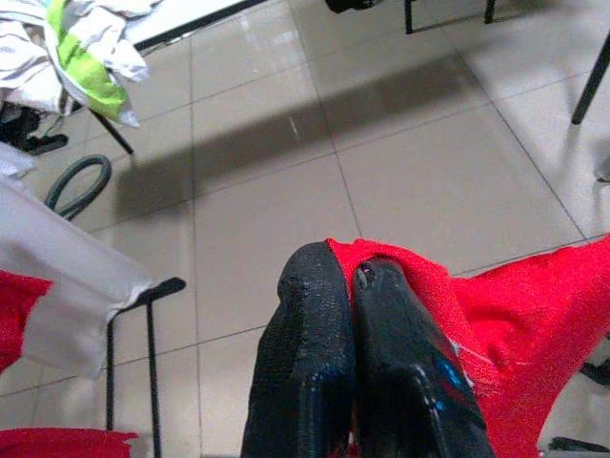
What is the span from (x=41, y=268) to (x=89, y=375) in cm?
35.0

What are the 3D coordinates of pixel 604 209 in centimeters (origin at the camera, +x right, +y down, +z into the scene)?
(80.1, -5.0, 101.4)

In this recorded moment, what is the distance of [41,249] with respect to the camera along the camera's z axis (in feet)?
2.873

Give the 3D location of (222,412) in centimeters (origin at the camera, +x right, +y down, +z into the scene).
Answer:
(-21.6, 47.5, 98.1)

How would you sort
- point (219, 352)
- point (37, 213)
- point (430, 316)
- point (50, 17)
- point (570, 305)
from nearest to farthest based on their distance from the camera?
point (430, 316)
point (570, 305)
point (50, 17)
point (37, 213)
point (219, 352)

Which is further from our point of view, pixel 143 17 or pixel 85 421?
pixel 85 421

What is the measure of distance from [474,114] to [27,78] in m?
1.196

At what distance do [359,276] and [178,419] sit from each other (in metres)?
1.095

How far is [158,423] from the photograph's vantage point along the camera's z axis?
99.7cm

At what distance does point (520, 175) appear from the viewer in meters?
1.114

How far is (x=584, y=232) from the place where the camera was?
0.999 meters

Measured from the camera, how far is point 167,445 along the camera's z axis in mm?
971

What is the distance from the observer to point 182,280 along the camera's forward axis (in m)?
1.183

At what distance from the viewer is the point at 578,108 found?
1.127 metres

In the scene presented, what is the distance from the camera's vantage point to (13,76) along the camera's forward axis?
2.230 feet

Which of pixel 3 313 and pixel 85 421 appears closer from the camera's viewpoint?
pixel 3 313

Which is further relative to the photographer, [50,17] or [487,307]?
[50,17]

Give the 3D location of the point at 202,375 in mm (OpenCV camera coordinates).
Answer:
(-282, 400, 1037)

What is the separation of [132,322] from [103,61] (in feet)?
2.521

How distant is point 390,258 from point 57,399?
1316 mm

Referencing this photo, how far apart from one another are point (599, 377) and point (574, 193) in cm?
49.7

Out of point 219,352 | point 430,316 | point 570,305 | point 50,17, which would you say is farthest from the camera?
point 219,352

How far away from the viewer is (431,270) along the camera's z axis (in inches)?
3.54
